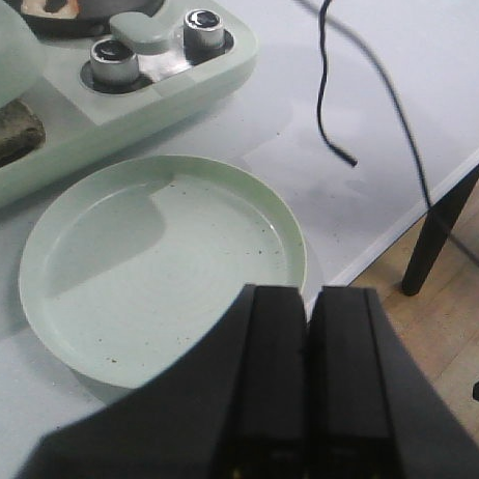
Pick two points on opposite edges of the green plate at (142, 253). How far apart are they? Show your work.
True size ≈ 18.3 cm
Edges: (34, 329), (267, 187)
Size in the image = √((267 − 34)² + (329 − 187)²) = 273 px
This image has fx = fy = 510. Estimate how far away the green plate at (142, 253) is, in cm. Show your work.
Depth = focal length × true size / size in the image = 510 × 18.3 / 273 = 34.2 cm
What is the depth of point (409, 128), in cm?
50.6
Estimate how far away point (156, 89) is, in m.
0.392
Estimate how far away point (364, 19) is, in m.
0.615
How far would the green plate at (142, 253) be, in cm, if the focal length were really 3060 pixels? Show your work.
Depth = focal length × true size / size in the image = 3060 × 18.3 / 273 = 205.1 cm
